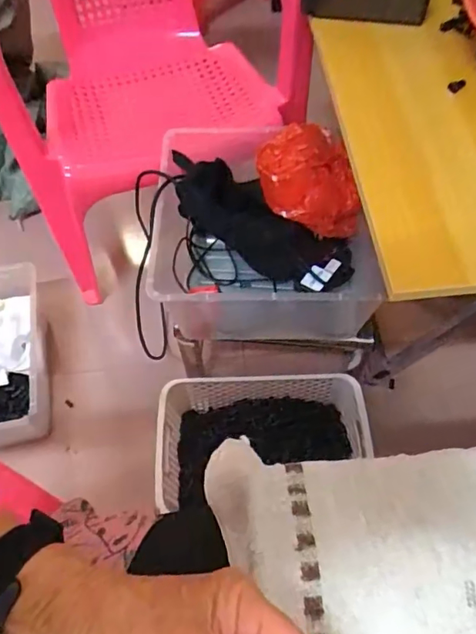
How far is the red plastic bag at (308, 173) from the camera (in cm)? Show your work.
Endpoints: (317, 125), (317, 235)
Physical span ≈ 15.4 cm
Span in the image = 235 − 125 = 110 px
Focal length ≈ 500 px
Depth = focal length × physical span ÷ span in the image = 500 × 15.4 ÷ 110 = 70.0 cm
